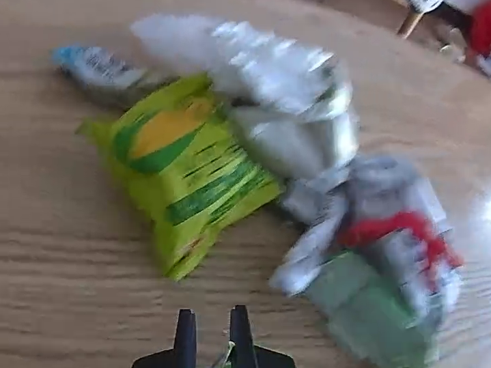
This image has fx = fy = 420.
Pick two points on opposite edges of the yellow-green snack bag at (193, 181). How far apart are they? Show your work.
Real size ~ 7.5 cm
Opposite edges: (145, 97), (221, 229)
Size in the image = sqrt((221 - 145)**2 + (229 - 97)**2) = 152 px
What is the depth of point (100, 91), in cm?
24.0
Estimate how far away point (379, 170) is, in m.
0.226
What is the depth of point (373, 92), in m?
0.349
